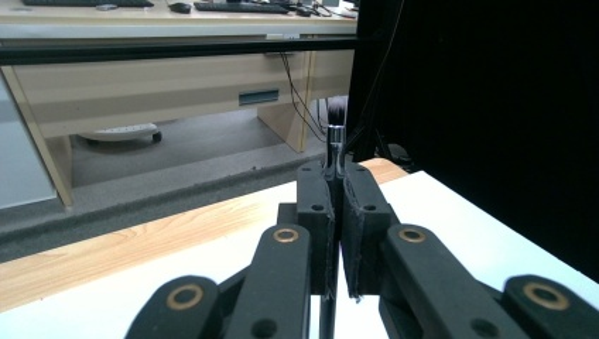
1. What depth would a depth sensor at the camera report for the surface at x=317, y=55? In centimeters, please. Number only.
156.4
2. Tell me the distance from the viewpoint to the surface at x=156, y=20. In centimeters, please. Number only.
108.3
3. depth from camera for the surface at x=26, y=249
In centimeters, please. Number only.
112.6
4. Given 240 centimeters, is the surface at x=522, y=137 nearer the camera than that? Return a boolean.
true
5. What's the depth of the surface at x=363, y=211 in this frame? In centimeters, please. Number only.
7.9
